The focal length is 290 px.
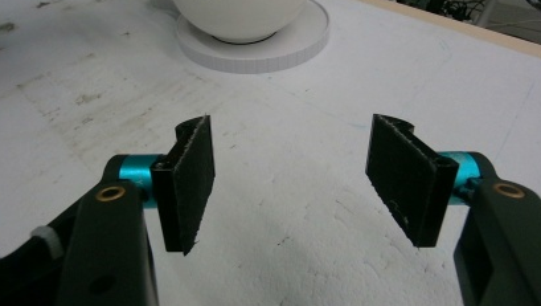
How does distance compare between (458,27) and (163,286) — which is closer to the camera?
(163,286)

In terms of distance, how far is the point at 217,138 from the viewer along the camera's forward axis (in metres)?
0.22

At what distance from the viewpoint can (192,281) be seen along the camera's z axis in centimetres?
15.0

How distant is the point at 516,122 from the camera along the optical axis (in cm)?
22.2

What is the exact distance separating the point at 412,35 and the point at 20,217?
37.6 cm

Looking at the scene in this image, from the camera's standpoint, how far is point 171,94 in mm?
252

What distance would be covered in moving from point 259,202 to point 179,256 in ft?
0.18

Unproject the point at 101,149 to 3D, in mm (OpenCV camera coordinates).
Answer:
(-126, -3, 212)

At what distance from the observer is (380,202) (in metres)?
0.18

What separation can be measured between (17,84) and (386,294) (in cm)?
34.9

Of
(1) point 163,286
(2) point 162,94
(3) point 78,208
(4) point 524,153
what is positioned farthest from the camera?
(2) point 162,94

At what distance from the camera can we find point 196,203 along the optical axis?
0.09m

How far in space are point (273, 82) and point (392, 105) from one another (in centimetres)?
10.4

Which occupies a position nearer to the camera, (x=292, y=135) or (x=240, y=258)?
(x=240, y=258)

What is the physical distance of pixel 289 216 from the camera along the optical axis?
174 mm

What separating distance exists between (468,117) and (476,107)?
0.053 feet

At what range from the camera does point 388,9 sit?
0.35m

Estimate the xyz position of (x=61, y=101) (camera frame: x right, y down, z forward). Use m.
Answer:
(-0.184, -0.046, 0.250)

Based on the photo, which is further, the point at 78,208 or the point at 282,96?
the point at 282,96

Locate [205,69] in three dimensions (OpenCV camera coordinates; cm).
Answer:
(-6.3, -8.0, 27.6)

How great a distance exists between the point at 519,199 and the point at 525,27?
206.1 centimetres

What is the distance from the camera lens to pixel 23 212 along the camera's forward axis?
0.18 metres

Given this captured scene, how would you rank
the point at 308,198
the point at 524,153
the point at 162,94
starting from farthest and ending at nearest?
the point at 162,94
the point at 524,153
the point at 308,198
